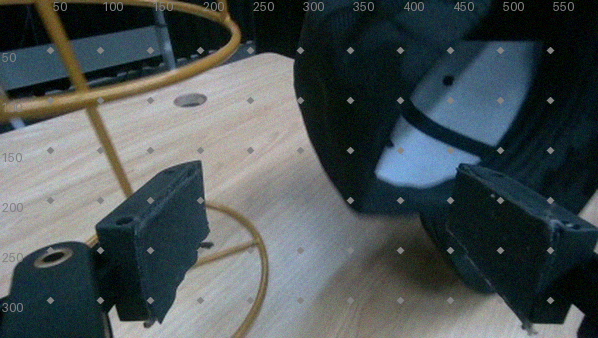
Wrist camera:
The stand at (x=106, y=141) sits 0.161 metres from the camera.
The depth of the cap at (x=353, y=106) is 0.125 metres.
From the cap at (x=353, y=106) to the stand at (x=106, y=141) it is 0.130 metres.
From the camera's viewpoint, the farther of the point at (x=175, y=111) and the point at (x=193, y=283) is the point at (x=175, y=111).
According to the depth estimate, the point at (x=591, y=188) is 0.196 metres from the camera.
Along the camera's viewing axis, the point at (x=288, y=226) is 0.277 metres out.
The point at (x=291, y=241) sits 0.263 metres from the camera.
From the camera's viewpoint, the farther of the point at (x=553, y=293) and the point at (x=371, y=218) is the point at (x=371, y=218).
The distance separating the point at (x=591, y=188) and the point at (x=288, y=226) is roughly 0.218 metres.
